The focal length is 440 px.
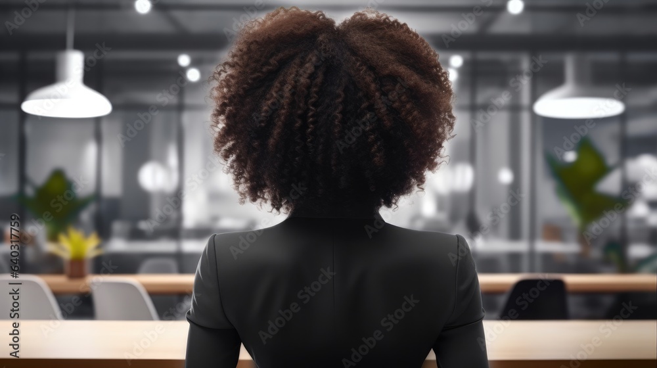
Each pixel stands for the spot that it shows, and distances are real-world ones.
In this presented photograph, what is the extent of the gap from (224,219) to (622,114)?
522cm

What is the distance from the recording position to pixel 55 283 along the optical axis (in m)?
3.44

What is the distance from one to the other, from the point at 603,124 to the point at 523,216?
1.50 m

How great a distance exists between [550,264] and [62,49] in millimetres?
6645

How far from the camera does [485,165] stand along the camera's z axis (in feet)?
18.7

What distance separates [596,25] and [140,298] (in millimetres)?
6009

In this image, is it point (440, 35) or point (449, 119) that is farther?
point (440, 35)

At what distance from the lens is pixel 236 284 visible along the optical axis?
0.75 metres

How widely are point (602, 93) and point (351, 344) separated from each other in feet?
11.4

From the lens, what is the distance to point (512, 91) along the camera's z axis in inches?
230

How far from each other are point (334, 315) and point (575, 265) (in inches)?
221

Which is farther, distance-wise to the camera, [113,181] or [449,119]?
[113,181]

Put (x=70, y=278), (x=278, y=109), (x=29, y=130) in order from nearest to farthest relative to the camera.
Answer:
(x=278, y=109) → (x=70, y=278) → (x=29, y=130)

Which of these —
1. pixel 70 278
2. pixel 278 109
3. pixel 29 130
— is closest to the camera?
pixel 278 109

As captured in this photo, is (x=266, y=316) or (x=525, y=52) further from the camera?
(x=525, y=52)

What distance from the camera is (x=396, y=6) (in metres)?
5.31

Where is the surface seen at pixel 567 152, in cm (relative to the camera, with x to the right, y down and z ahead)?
(299, -39, 554)

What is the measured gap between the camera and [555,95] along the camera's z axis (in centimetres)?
337

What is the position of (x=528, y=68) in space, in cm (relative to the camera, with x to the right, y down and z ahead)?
(260, -150, 575)

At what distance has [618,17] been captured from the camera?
557cm

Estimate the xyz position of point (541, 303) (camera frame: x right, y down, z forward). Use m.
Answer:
(1.33, 0.75, 2.77)

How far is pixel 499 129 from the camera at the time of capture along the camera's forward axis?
5836 mm

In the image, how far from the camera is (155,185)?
5582 mm
